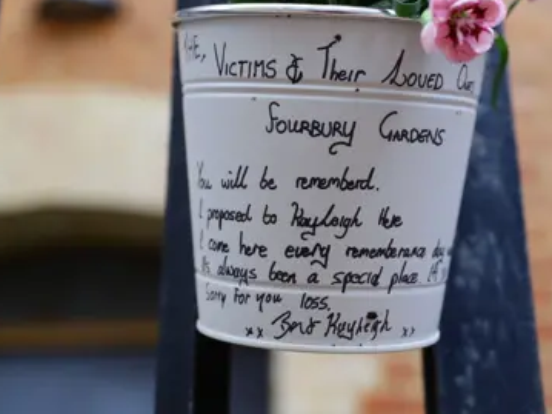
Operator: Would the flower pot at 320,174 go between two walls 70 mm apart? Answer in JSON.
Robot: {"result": false}
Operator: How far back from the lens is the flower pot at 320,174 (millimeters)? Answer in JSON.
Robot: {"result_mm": 446}
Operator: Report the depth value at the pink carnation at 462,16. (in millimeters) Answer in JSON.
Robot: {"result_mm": 420}
